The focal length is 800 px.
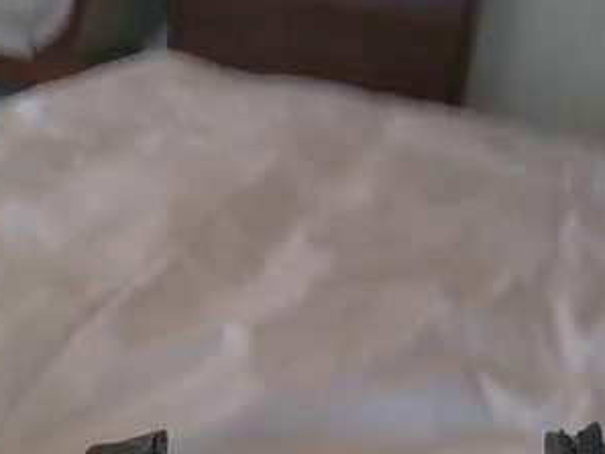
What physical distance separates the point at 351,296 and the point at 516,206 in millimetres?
437

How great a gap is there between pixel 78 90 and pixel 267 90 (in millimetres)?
335

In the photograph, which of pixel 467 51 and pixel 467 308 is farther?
pixel 467 51

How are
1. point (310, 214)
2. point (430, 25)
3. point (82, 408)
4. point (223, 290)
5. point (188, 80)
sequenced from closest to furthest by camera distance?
1. point (82, 408)
2. point (223, 290)
3. point (310, 214)
4. point (188, 80)
5. point (430, 25)

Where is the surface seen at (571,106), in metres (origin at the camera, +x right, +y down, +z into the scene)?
(1.099, -0.490, 3.254)

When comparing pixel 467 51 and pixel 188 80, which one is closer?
pixel 188 80

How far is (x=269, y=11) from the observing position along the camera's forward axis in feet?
9.777

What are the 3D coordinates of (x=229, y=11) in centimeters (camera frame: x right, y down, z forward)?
(-27.2, -80.4, 301.8)

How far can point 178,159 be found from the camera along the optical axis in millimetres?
1039

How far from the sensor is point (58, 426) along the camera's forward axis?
0.544 metres

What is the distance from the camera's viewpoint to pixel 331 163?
110.9 cm

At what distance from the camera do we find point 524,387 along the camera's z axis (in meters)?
0.636

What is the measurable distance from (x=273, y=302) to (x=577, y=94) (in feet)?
9.353

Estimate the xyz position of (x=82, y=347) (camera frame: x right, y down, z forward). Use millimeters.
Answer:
(-169, 93, 614)

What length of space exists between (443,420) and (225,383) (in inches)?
6.41

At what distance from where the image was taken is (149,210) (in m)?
0.854

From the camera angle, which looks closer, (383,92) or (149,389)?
(149,389)

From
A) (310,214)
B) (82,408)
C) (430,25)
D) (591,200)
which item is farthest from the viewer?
(430,25)

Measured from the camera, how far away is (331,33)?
2947mm

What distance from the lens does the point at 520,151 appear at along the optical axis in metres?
1.324

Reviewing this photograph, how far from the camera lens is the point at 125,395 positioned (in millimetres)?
572

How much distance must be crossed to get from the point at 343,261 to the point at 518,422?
27.3 cm

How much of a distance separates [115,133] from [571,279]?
0.654 metres
